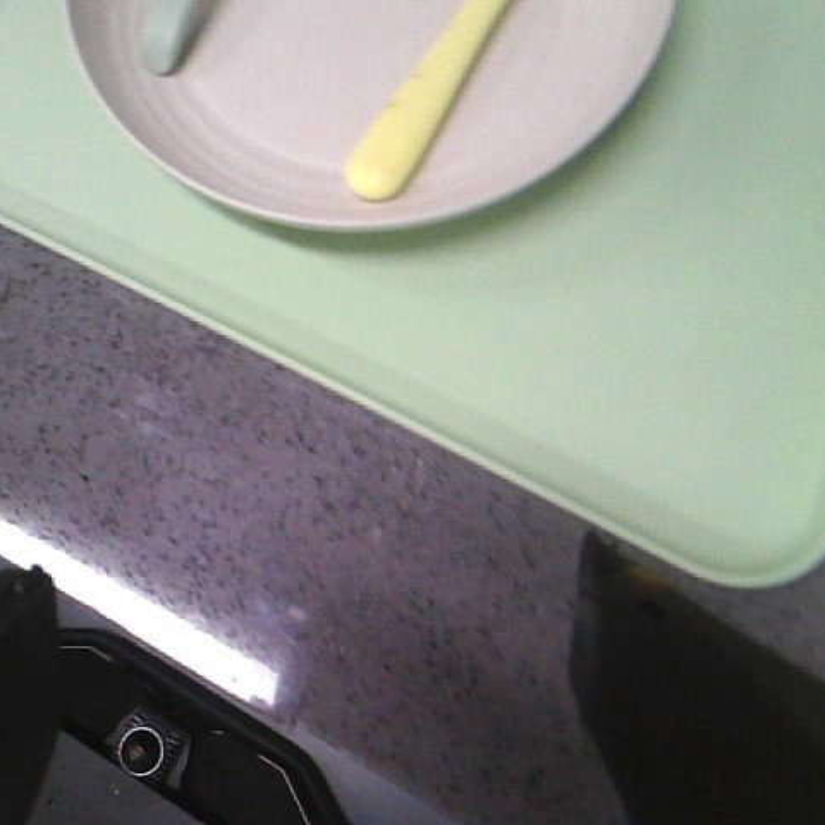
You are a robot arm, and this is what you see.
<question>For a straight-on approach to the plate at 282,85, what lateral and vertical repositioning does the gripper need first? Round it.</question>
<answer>0 inches left, 3 inches up</answer>
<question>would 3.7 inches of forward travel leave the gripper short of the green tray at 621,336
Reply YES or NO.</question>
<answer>YES</answer>
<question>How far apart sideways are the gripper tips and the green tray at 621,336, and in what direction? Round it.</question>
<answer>4 inches right</answer>
